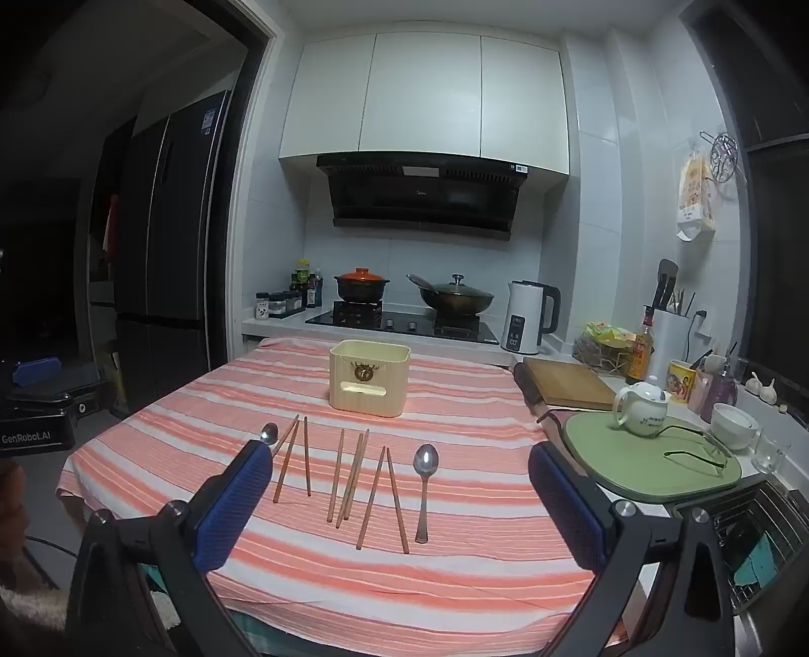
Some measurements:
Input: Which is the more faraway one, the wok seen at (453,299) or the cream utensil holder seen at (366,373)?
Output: The wok
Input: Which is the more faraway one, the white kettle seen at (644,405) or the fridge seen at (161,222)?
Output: The fridge
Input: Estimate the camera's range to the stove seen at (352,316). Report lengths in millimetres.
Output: Around 1316 millimetres
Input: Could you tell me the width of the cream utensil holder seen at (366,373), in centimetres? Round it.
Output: Around 16 centimetres
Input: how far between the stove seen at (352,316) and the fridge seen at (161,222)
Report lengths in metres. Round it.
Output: Around 1.04 metres
